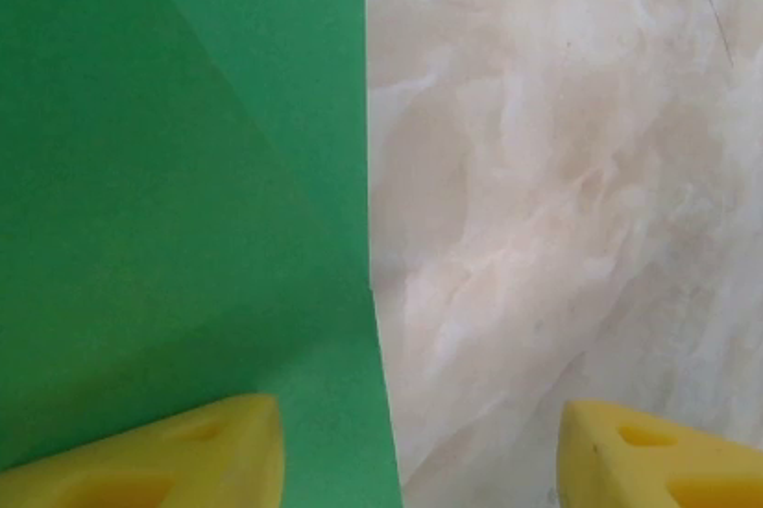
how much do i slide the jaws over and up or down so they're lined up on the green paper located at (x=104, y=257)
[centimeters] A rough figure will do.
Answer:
left by 3 centimetres / up by 3 centimetres
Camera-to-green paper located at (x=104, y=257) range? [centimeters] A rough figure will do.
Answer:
around 7 centimetres
